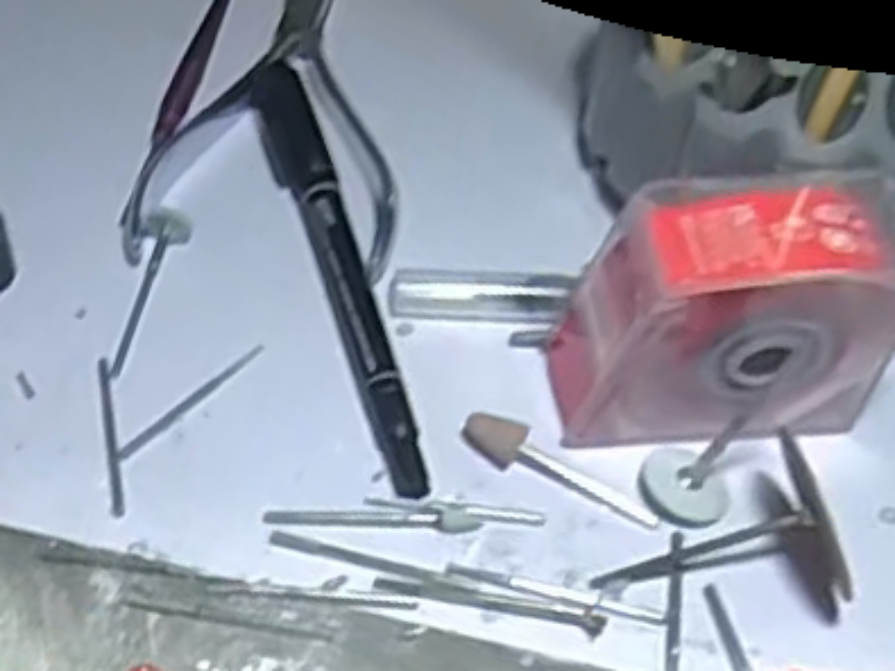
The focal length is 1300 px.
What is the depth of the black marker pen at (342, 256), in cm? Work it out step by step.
Edges: (266, 64), (421, 499)
Physical size across the view ≈ 11.3 cm
Size in pixels = √((421 - 266)² + (499 - 64)²) = 462 px
Distance = focal length × physical size / size in pixels = 1300 × 11.3 / 462 = 31.8 cm
